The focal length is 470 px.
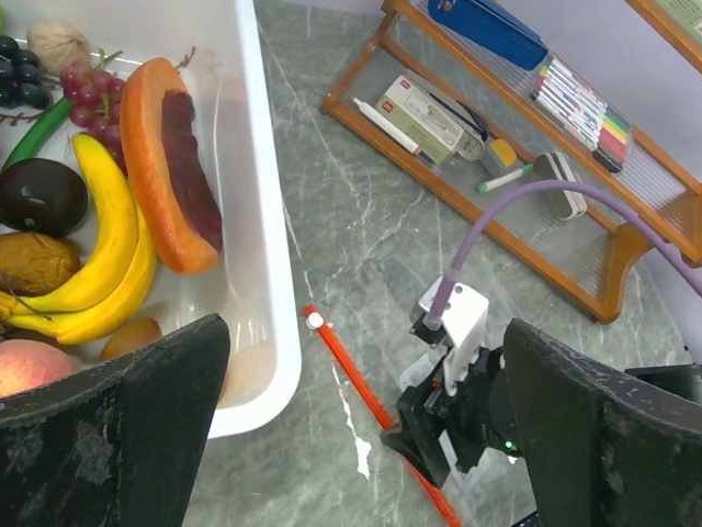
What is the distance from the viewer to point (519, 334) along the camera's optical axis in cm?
12.4

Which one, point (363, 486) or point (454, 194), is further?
point (454, 194)

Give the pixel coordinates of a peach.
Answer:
(12, 368)

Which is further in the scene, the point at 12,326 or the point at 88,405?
the point at 12,326

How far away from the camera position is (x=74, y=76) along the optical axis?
429mm

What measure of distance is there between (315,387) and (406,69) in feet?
1.50

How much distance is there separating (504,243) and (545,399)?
546 millimetres

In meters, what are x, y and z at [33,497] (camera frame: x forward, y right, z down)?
(0.069, -0.045, 0.033)

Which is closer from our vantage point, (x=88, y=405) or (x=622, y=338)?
(x=88, y=405)

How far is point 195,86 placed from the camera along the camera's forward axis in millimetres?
517

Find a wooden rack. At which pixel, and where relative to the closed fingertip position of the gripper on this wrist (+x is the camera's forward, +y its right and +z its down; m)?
[692,236], offset (0.421, 0.432, -0.053)

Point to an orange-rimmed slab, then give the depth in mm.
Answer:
(166, 165), 401 mm

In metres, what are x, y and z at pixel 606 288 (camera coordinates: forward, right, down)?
(0.679, 0.381, 0.037)

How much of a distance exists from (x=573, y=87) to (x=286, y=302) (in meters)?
0.46

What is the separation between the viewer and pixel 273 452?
423mm

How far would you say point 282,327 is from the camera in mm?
317

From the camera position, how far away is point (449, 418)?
356mm

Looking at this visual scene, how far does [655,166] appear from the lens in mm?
605

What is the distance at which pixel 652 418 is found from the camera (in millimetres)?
66

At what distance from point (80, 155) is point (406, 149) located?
36.6 cm
